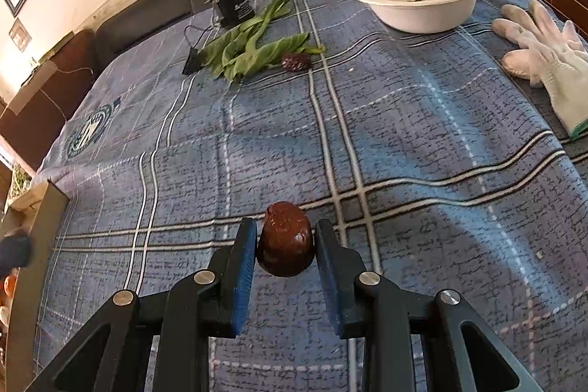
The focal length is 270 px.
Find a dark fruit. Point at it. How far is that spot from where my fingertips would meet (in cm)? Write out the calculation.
Where the fingertips would meet: pixel (284, 230), depth ≈ 12.9 cm
Dark fruit: pixel (284, 239), depth ≈ 10.9 cm
Ahead = object depth - fingertip depth = 10.9 - 12.9 = -2.0 cm
Right of the fingertips ≈ 0.0 cm
Down from the fingertips ≈ -0.2 cm
Straight-line distance = √(ahead² + right² + down²) = √((-2.0)² + 0.0² + (-0.2)²) = 2.0 cm
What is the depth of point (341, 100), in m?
0.187
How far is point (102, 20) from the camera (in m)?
1.384
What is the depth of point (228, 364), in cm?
10.5
